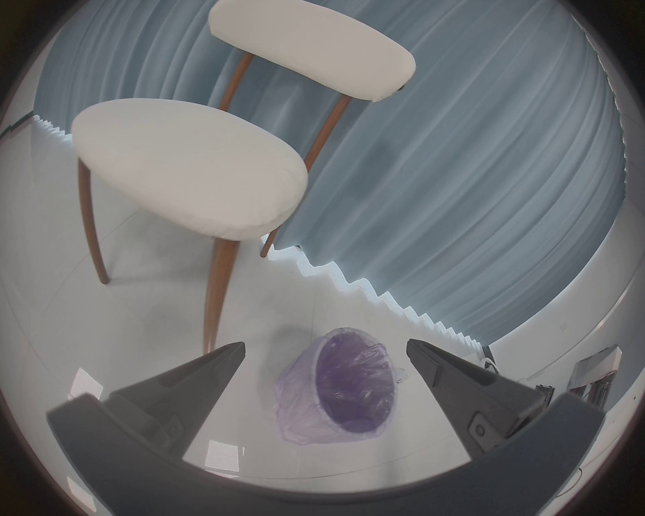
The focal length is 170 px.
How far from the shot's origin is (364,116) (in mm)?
425

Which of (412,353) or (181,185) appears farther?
(181,185)

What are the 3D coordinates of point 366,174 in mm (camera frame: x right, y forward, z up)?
(160, 586, 308)

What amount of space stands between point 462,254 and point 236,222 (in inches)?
38.45

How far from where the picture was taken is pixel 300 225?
683 mm

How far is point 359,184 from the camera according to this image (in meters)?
0.611

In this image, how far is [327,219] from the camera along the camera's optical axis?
0.712m

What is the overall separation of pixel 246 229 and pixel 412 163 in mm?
603

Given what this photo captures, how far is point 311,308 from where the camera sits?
0.713 m

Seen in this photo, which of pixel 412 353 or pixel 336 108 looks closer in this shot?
pixel 412 353

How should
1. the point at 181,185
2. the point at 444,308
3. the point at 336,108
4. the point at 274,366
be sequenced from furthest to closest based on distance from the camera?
the point at 444,308
the point at 274,366
the point at 336,108
the point at 181,185

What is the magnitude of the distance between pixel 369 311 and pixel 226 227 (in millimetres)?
869

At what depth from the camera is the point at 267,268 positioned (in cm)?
73.9

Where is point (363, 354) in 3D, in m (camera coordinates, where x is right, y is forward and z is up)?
(0.108, 0.415, -0.249)

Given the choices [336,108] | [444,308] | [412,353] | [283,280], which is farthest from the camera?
[444,308]

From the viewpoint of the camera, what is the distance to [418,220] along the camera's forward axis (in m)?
0.632

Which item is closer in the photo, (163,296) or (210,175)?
(210,175)

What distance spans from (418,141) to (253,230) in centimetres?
58.7

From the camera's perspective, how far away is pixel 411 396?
0.601 m

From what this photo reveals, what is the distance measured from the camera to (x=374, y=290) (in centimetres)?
100.8

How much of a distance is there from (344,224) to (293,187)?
0.501 metres

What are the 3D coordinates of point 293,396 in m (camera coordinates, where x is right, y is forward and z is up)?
(-0.062, 0.316, -0.299)

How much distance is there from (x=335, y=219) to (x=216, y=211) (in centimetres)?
62.3
